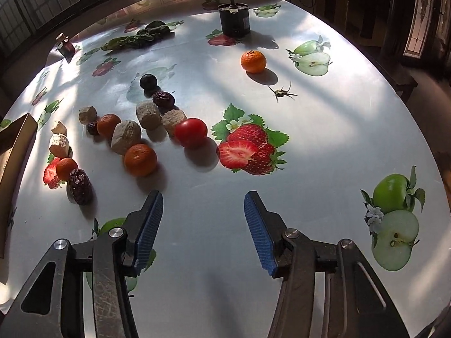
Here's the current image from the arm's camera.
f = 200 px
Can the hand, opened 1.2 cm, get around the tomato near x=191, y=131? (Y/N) N
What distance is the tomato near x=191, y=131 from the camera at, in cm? The distance from the camera to the tomato near x=191, y=131 is 18.0 cm.
